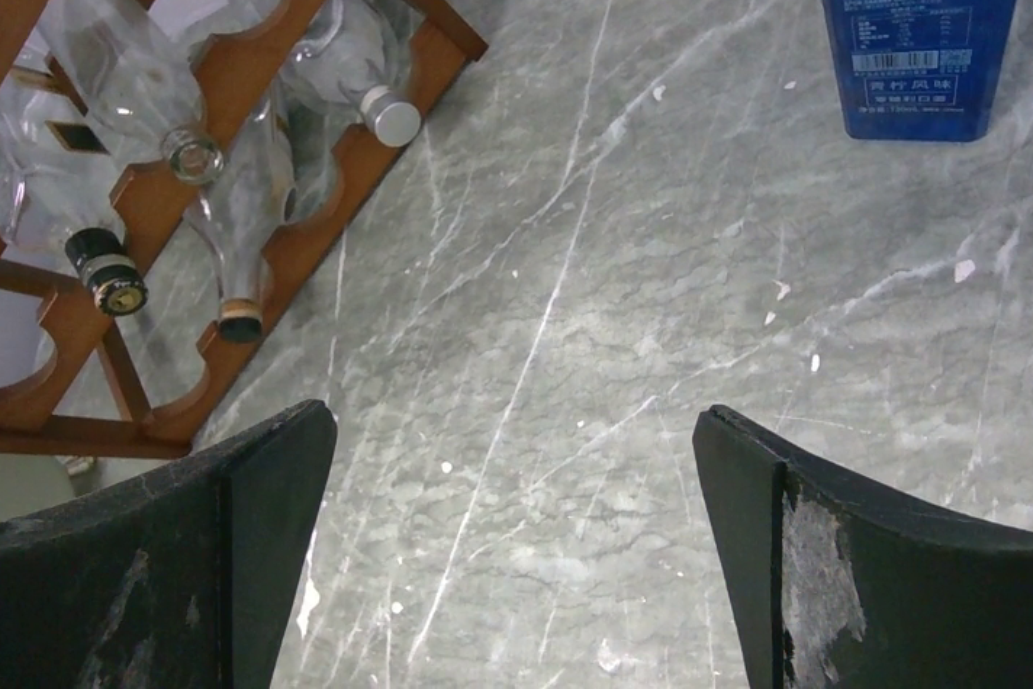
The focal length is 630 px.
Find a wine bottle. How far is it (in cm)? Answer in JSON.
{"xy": [45, 173], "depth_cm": 38.1}
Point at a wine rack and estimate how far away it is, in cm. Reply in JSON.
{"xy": [12, 424], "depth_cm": 43.1}
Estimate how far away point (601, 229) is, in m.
0.380
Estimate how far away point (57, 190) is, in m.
0.383
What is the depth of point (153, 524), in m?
0.080
